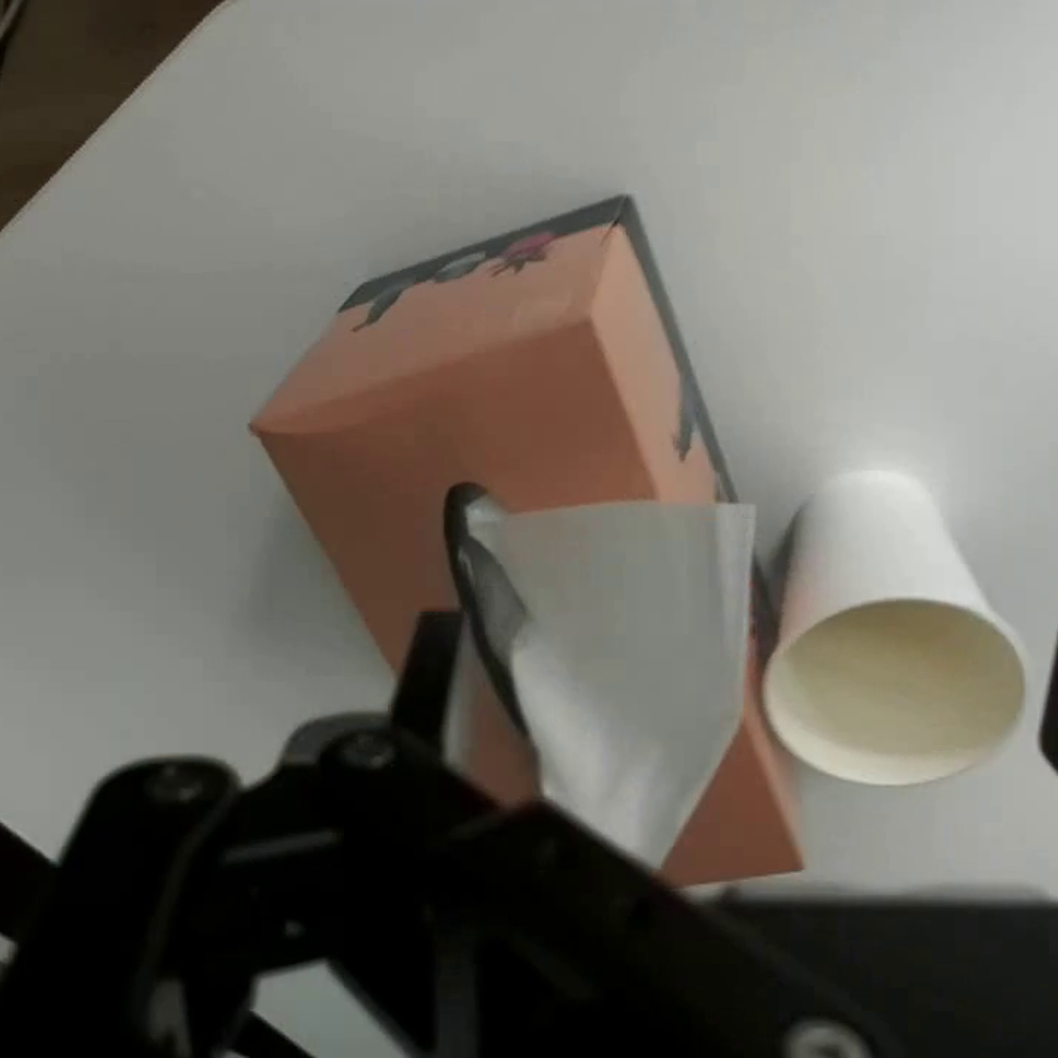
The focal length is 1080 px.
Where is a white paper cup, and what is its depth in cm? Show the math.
Pixel: (898, 663)
Edges: (797, 522), (951, 774)
Span in pixels = √((951 - 797)² + (774 - 522)²) = 295 px
True span ≈ 11.5 cm
Depth = focal length × true span / span in pixels = 1080 × 11.5 / 295 = 42.1 cm
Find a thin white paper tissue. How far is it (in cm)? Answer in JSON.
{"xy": [631, 570], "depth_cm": 29.8}
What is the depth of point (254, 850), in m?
0.11
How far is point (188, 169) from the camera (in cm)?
42.1
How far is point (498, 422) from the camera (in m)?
0.32
